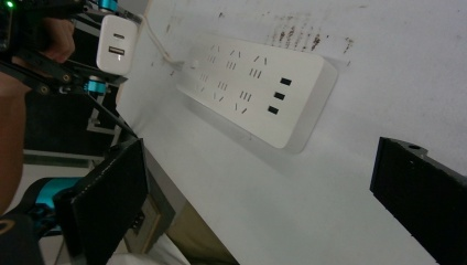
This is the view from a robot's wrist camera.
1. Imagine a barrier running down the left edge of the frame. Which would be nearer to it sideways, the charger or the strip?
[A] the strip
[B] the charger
B
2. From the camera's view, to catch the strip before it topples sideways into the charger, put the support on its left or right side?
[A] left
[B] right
A
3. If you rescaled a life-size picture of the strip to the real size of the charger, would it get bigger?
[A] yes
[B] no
B
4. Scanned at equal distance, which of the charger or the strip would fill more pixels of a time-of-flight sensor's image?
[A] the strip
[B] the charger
A
